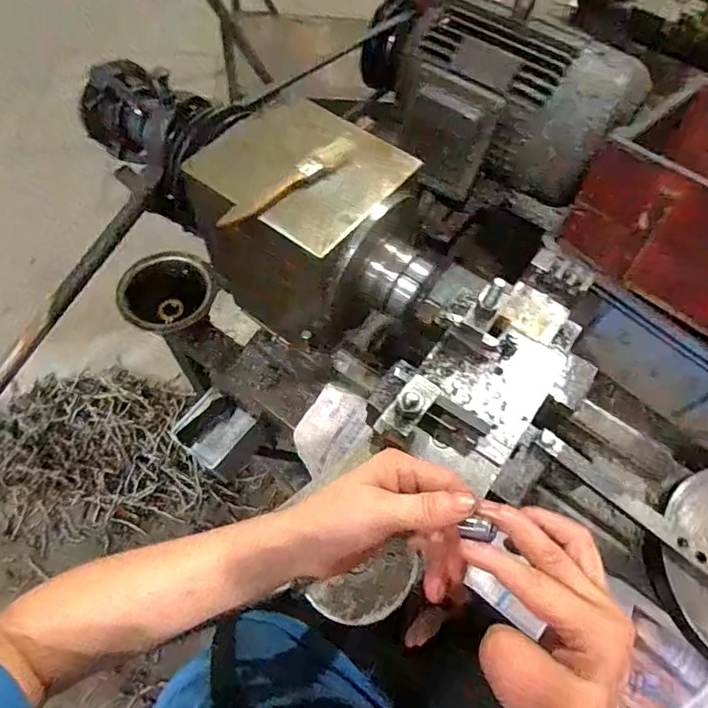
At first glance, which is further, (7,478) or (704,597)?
(7,478)

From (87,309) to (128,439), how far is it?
397mm

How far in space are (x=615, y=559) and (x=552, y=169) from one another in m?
0.46

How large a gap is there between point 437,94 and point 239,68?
152.5 centimetres

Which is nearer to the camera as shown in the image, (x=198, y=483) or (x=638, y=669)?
(x=638, y=669)

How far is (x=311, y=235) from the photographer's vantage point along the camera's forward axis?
0.41 meters

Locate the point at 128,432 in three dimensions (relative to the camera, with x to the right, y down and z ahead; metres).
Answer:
(-0.580, 0.200, 1.220)

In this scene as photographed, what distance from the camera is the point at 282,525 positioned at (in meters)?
0.29

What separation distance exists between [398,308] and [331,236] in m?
0.10

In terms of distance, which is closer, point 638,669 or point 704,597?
point 704,597

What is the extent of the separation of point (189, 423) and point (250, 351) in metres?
0.13

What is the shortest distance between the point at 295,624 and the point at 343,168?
0.50 metres

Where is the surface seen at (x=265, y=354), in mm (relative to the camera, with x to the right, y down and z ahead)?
(-128, 1, 686)

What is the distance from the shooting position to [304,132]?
0.47m

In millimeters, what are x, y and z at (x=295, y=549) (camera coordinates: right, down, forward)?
(-34, 115, 280)

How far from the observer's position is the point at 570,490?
1.677 feet

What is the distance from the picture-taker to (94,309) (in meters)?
1.35

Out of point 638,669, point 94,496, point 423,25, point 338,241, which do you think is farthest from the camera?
point 94,496

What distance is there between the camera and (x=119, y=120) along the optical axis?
56.4 cm

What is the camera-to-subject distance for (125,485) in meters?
1.23

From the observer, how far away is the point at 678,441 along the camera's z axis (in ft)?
2.15

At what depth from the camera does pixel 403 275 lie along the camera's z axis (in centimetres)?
45.6

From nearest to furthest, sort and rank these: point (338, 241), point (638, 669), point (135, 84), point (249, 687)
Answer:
point (338, 241)
point (249, 687)
point (638, 669)
point (135, 84)
